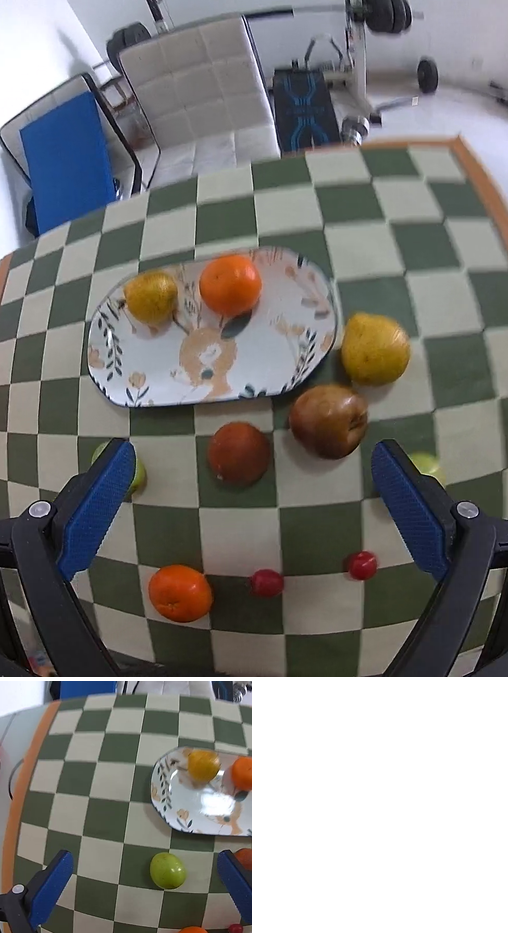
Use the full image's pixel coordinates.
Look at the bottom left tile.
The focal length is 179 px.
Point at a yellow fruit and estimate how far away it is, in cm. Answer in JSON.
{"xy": [203, 765], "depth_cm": 27.1}
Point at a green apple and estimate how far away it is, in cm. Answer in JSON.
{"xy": [167, 874], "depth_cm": 24.0}
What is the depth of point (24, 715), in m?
0.418
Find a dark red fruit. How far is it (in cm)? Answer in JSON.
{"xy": [247, 858], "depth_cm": 23.6}
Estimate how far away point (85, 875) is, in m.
0.290
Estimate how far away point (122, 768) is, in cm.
34.2
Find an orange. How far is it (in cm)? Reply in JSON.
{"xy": [247, 773], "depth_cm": 26.7}
